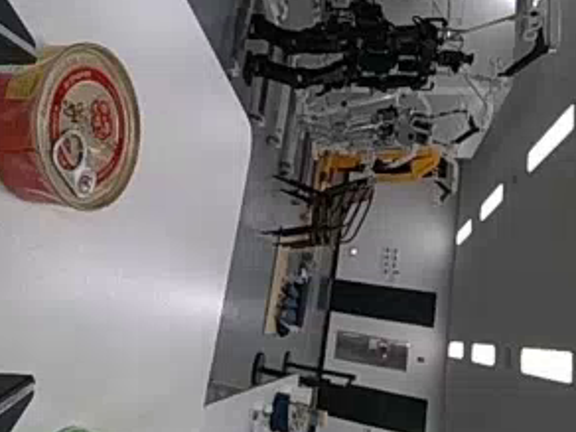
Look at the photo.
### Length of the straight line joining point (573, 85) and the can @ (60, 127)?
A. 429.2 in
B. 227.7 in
B

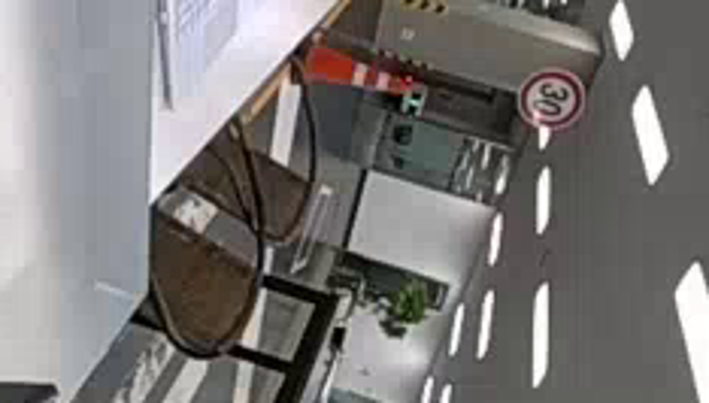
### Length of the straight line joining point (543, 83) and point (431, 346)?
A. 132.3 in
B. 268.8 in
B

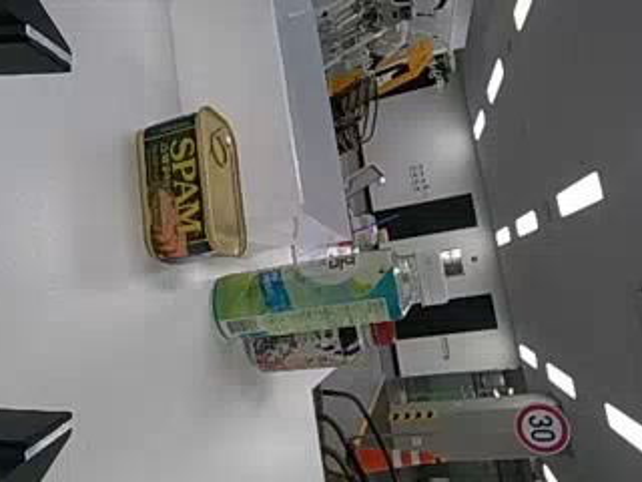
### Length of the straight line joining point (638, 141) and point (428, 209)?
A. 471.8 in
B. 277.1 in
B

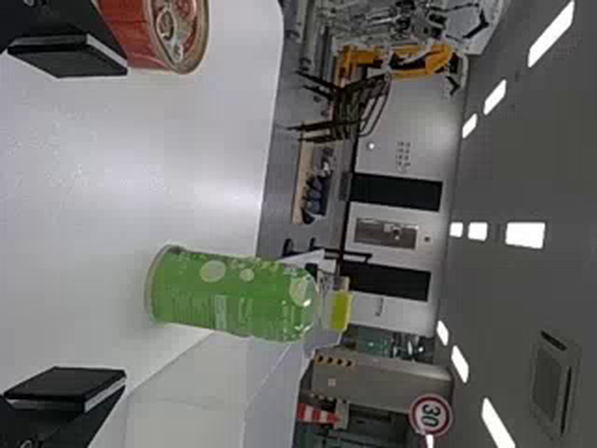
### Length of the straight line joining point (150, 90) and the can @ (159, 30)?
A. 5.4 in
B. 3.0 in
B

